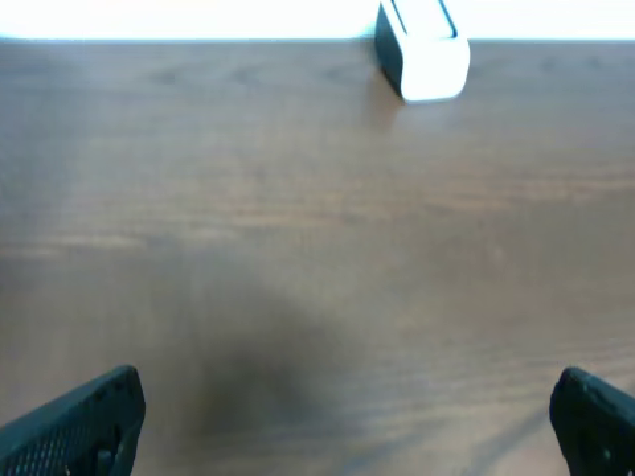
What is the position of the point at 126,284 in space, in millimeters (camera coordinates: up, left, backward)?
(-34, 140, -325)

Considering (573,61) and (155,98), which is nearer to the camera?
(155,98)

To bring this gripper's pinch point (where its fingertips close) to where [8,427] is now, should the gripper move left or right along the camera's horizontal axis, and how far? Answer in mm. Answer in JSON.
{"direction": "left", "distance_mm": 53}

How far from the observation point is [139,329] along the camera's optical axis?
30.3 centimetres

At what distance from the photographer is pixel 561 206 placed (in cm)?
41.3

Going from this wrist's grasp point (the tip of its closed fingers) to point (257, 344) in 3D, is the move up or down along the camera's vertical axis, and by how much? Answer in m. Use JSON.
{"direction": "down", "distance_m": 0.040}

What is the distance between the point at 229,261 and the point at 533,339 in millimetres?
242

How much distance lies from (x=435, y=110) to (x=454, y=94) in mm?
46

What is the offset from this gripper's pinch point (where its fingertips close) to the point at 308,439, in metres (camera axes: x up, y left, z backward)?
(-0.089, 0.011, -0.167)

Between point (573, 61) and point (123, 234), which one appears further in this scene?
point (573, 61)

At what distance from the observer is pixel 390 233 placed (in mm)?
375

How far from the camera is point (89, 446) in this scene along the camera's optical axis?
0.263 ft

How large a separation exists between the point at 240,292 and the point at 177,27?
40.3 centimetres

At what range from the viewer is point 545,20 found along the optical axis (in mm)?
639

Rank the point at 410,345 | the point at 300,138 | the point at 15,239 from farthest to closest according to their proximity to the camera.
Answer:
1. the point at 300,138
2. the point at 15,239
3. the point at 410,345

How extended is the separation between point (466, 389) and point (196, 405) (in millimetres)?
178

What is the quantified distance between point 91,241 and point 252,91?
0.252 m

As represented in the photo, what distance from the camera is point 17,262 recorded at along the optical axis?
0.332 meters

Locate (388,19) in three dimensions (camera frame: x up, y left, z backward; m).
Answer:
(0.250, -0.081, -0.484)

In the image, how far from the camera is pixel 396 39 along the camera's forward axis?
477mm

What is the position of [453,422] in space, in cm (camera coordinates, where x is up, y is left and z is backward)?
(-12.0, -8.8, -27.2)

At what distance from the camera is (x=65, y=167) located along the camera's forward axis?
40.1cm

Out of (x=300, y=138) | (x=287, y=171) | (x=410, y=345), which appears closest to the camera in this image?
(x=410, y=345)

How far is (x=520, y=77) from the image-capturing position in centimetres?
57.7

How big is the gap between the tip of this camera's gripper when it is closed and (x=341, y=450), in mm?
190

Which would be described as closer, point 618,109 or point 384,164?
point 384,164

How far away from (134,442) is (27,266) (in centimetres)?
29.3
